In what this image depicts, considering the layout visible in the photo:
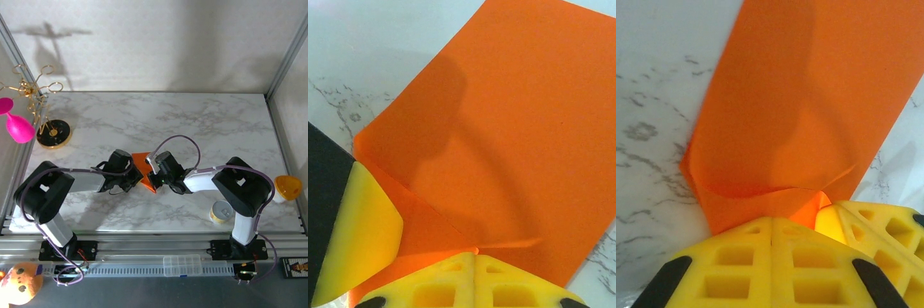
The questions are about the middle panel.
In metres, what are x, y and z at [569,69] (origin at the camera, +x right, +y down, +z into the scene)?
(0.044, -0.034, 0.113)

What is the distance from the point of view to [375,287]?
3.97 inches

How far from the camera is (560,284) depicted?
0.089 metres

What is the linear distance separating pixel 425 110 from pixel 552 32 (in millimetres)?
64

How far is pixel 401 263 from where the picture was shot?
102mm

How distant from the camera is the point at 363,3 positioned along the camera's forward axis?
0.497ft

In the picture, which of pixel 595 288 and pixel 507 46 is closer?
pixel 595 288

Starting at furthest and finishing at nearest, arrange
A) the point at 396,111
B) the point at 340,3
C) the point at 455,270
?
the point at 340,3 > the point at 396,111 > the point at 455,270

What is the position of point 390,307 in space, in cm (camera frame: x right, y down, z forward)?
(-1.5, 3.3, 6.0)

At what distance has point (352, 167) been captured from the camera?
74 mm

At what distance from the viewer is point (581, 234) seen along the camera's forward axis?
9.2 centimetres

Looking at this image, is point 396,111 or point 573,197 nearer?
point 573,197

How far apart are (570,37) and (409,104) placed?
7.4 cm

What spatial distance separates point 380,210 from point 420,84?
0.210 ft

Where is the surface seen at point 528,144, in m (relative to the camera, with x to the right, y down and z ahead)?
(0.025, -0.003, 0.106)

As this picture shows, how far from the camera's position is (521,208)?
9.9cm

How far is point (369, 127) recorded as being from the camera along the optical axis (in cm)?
12.4

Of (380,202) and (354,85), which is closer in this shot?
(380,202)

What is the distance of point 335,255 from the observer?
6.8 cm

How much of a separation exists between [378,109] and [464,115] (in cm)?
3.9

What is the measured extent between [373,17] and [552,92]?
0.099 m

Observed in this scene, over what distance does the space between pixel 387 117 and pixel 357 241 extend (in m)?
0.064

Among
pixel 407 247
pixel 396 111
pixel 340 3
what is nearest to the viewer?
pixel 407 247
